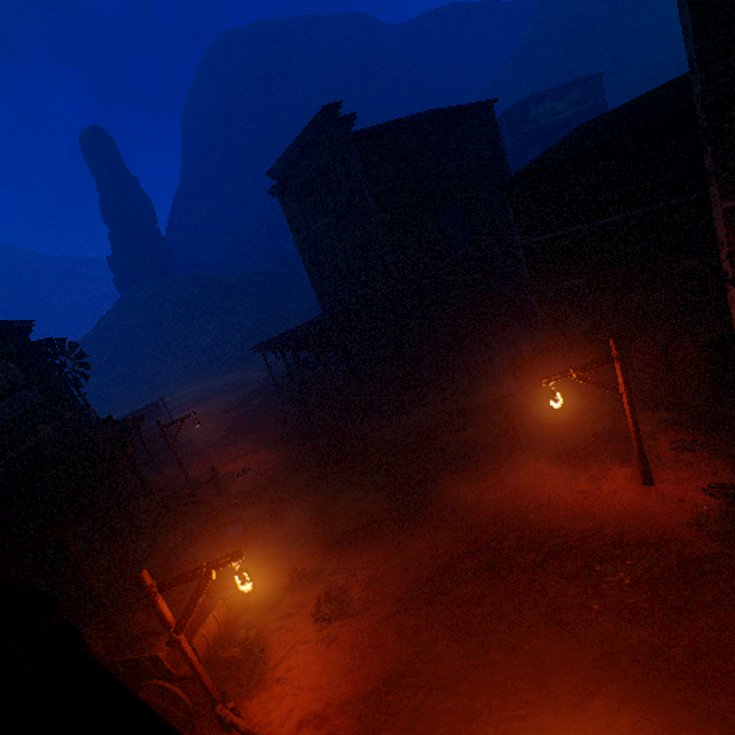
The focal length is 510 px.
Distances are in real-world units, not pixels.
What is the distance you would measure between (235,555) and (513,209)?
1594cm

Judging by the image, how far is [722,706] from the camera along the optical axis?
242 inches

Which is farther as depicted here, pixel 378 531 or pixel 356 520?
pixel 356 520

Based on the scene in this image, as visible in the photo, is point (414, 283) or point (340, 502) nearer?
point (340, 502)

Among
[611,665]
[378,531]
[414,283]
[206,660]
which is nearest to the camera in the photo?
[611,665]

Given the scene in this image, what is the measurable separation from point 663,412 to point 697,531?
5437mm

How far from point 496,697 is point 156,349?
69870 mm

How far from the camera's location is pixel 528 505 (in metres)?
11.9

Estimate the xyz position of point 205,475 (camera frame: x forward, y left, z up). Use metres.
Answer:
(23.26, 7.50, -5.00)

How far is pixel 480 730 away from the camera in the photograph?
6.92 m

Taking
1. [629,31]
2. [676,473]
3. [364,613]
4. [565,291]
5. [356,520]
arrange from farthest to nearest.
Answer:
[629,31]
[565,291]
[356,520]
[676,473]
[364,613]

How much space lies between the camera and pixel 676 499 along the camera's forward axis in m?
10.3

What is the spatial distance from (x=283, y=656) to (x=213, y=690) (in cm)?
183

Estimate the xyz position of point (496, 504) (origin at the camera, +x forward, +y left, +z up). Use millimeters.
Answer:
(12482, -3159, -3395)

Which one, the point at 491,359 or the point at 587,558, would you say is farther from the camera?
the point at 491,359

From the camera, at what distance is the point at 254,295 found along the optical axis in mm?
67164

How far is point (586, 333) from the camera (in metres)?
17.0

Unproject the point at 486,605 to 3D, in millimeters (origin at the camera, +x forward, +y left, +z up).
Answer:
(9260, -2206, -4442)

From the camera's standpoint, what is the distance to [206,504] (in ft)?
64.1

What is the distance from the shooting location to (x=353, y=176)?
77.4 ft

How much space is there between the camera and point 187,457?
28.2 metres

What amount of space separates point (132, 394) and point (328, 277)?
5044 centimetres

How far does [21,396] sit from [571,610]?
17.4 metres
